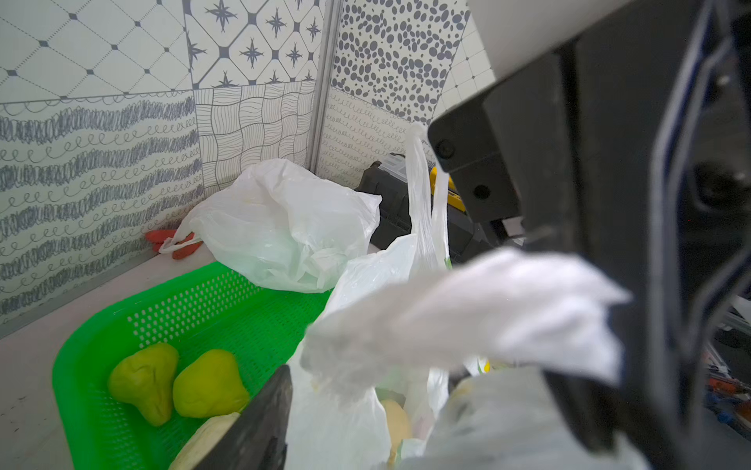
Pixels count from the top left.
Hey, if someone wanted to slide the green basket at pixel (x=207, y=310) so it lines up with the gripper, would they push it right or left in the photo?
right
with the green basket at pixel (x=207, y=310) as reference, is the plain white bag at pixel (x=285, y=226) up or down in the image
up
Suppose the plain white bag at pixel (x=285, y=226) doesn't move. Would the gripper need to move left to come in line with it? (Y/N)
Y.
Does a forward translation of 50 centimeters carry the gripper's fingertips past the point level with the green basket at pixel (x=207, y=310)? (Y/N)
Y.
